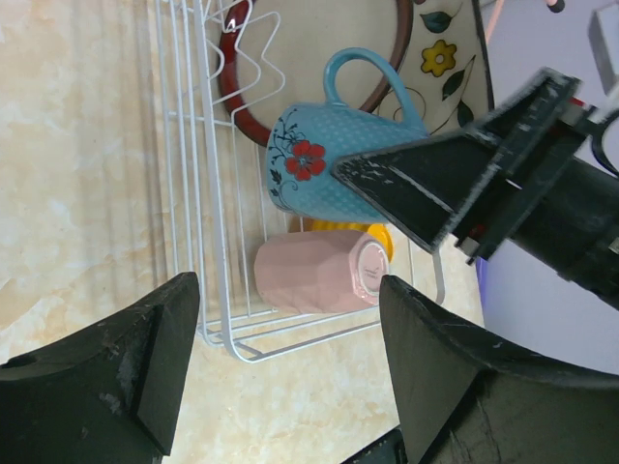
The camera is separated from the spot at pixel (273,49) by 42.9 centimeters.
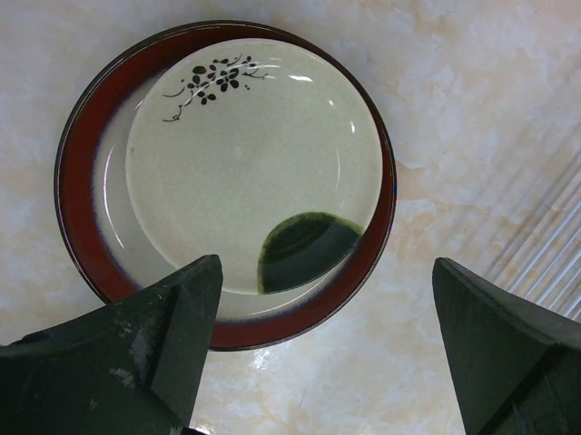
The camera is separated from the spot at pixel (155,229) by 23.3 centimeters.
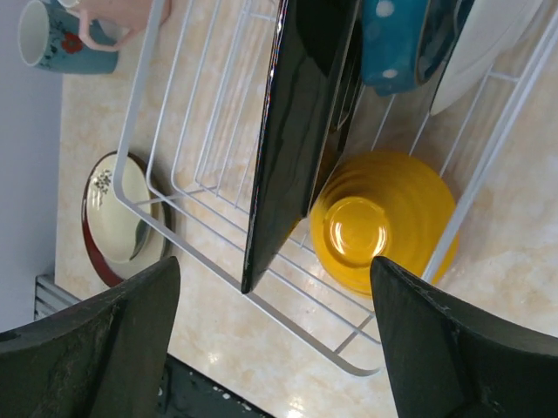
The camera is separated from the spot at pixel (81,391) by 7.4 centimeters.
